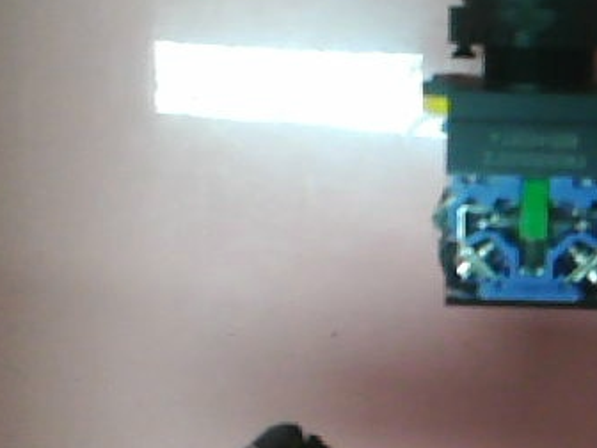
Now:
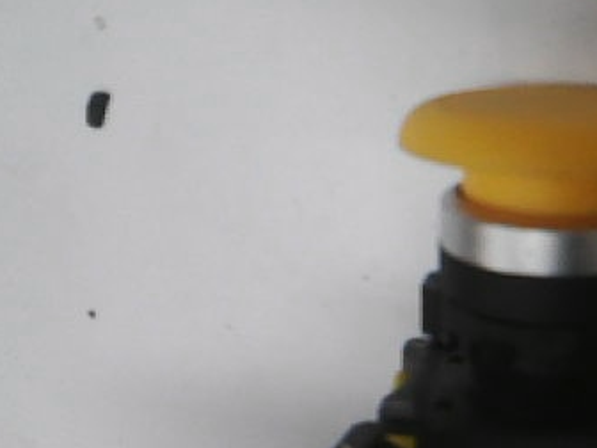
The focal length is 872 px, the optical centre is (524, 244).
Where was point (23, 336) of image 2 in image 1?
out of view
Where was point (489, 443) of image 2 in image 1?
moved
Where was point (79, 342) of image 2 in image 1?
out of view
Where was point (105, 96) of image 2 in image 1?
out of view
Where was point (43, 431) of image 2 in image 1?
out of view
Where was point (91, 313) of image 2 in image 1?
out of view
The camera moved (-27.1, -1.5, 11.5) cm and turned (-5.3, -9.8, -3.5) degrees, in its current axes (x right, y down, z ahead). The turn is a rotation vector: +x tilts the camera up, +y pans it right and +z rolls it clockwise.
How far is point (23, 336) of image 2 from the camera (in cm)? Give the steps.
Match in image 1: out of view, so can't triangulate
Depth: about 15.7 cm
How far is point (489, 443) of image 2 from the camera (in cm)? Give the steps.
Match in image 1: it moved, so can't triangulate
Depth: about 10.0 cm
